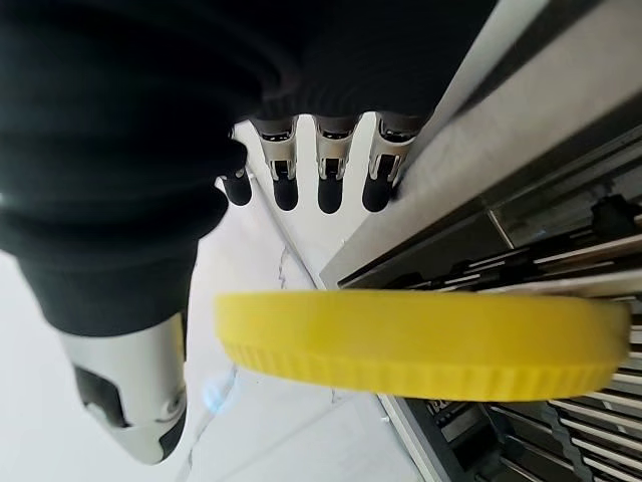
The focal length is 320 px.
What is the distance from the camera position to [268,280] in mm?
497

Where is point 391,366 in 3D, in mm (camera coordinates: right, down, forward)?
(23, 28, 83)

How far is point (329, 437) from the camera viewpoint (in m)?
0.47

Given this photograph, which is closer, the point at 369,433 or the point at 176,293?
the point at 176,293

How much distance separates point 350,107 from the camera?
0.249 ft

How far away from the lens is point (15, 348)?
0.44 meters

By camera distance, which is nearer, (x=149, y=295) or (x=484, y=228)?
(x=149, y=295)

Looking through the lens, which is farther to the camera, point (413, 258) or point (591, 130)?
point (413, 258)

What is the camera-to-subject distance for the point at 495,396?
0.283ft

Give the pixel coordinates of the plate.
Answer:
(421, 342)

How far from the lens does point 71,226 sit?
4.7cm

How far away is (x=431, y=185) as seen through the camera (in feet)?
0.41

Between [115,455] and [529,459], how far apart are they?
0.50 m

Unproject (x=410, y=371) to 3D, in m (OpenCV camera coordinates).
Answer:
(0.027, 0.029, 0.082)

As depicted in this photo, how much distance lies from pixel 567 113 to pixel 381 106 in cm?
4.1

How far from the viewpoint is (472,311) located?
0.242 ft

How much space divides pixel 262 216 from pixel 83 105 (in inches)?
18.71

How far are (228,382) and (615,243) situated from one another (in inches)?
18.79
